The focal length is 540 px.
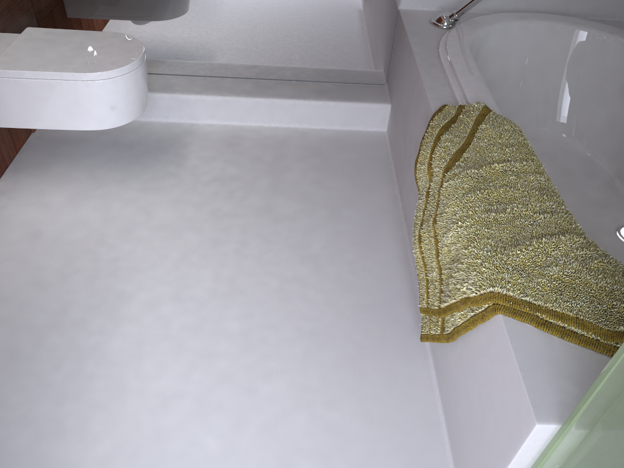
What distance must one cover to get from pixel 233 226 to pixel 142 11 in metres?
1.00

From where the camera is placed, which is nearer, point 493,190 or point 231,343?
point 493,190

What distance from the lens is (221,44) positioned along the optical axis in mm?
2226

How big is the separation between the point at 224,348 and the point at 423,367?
1.77ft

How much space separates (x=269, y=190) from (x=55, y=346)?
0.88m

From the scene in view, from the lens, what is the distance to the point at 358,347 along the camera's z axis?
4.89 ft

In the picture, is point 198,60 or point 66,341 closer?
point 66,341

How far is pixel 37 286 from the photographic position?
1587mm

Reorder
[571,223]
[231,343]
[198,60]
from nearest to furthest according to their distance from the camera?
[571,223], [231,343], [198,60]

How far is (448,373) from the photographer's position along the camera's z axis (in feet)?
4.33

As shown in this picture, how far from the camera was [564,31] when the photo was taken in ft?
6.74

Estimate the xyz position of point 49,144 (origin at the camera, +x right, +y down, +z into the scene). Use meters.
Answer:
(-1.03, -0.35, 2.12)

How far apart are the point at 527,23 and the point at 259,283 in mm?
1417

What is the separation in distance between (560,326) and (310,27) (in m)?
1.63

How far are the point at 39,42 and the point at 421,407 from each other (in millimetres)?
1646

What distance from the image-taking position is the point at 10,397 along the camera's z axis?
1.33 m

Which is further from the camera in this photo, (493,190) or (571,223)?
(493,190)

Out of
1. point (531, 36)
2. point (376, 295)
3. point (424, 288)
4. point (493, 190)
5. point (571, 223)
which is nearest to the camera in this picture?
point (571, 223)

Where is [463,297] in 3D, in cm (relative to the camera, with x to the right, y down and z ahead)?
(31, 13, 112)

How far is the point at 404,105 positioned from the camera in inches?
77.3

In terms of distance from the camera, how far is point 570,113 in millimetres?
2150

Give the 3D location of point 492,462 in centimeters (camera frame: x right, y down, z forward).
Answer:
(34, 43, 103)

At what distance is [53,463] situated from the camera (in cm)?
121
